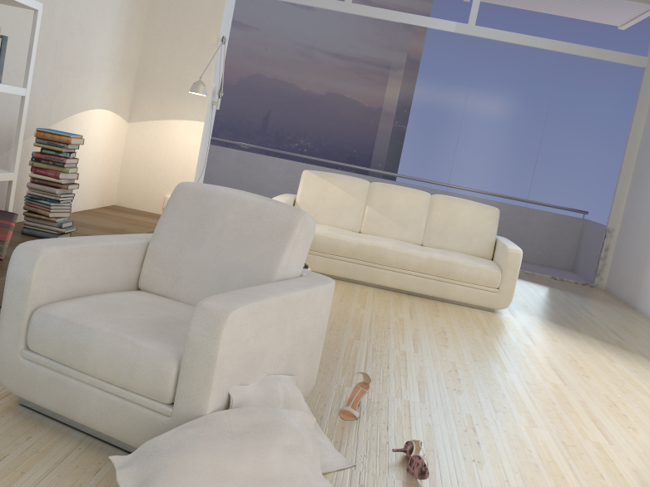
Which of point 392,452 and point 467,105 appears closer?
point 392,452

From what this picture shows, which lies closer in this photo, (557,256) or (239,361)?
(239,361)

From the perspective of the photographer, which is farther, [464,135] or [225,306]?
[464,135]

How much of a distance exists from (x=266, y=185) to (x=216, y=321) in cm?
835

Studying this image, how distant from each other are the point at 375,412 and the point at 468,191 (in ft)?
20.6

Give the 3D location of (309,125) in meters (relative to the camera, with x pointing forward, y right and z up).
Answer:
(14.94, -0.32, 2.41)

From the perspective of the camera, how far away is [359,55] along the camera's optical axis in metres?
15.2

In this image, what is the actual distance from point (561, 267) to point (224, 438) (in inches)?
304

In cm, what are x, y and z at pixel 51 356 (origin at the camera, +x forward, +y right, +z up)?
(253, -94, -39)

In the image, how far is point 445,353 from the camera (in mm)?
4536

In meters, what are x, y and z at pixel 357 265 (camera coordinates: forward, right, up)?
(6.23, 0.27, -0.19)

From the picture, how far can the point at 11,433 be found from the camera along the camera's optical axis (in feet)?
7.93

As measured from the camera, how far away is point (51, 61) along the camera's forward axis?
512cm

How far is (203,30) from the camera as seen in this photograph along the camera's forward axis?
21.9ft

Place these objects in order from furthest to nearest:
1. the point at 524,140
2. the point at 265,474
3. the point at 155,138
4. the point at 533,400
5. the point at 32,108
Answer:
the point at 524,140 > the point at 155,138 > the point at 32,108 > the point at 533,400 > the point at 265,474

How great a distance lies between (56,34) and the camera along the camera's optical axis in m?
5.11

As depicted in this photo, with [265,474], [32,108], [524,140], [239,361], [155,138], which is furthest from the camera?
[524,140]

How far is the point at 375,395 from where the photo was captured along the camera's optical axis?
3.51m

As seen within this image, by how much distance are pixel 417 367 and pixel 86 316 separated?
82.8 inches

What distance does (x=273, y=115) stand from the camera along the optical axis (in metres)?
14.4

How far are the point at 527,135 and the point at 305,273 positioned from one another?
6719 mm

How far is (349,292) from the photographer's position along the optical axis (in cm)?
585

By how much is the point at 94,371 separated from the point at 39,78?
3.23 meters
